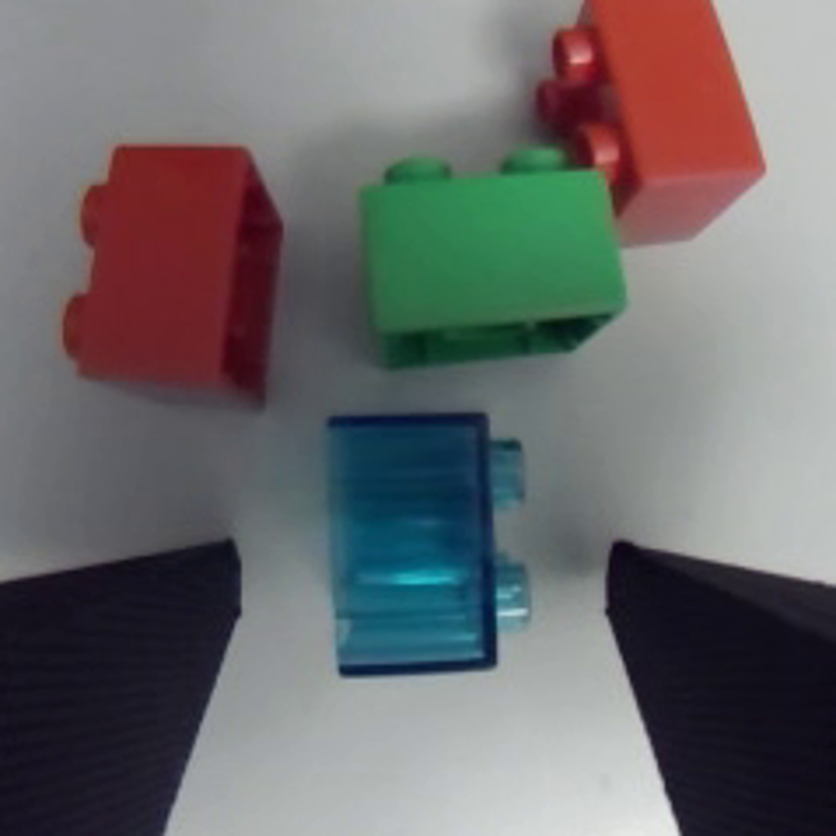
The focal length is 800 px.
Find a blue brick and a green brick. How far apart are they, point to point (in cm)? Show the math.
Blue brick: pixel (411, 543), depth ≈ 9.3 cm
Green brick: pixel (491, 267), depth ≈ 9.6 cm
Difference across the image ≈ 3.4 cm
Depth difference = 9.6 - 9.3 = 0.3 cm
Straight-line distance = sqrt(difference across the image^2 + depth difference^2) = sqrt(3.4^2 + 0.3^2) = 3.4 cm
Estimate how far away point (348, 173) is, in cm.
13.0
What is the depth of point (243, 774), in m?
0.114
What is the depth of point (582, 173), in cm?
9.8
